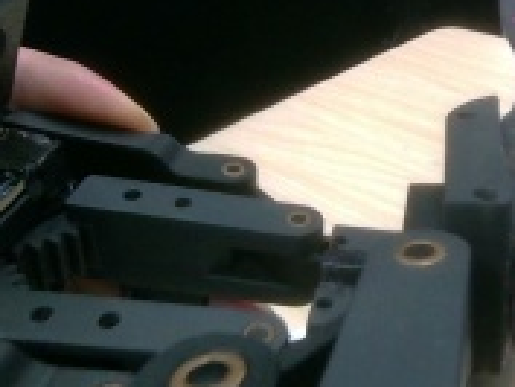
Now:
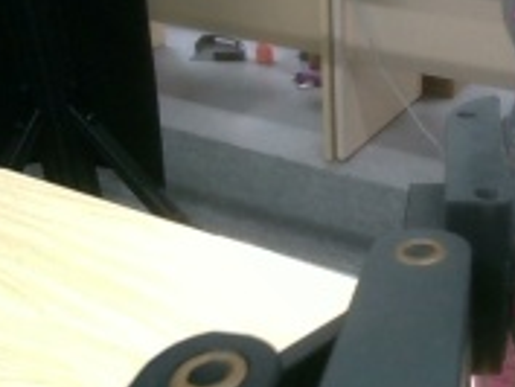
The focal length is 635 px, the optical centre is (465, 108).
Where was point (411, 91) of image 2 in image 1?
out of view
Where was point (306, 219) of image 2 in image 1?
out of view
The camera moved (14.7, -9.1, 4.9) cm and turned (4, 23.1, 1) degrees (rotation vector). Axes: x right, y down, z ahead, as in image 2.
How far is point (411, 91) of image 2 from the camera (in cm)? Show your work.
In image 1: out of view, so can't triangulate
Depth ≈ 223.5 cm
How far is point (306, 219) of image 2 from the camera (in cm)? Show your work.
In image 1: out of view, so can't triangulate
Depth ≈ 163.6 cm
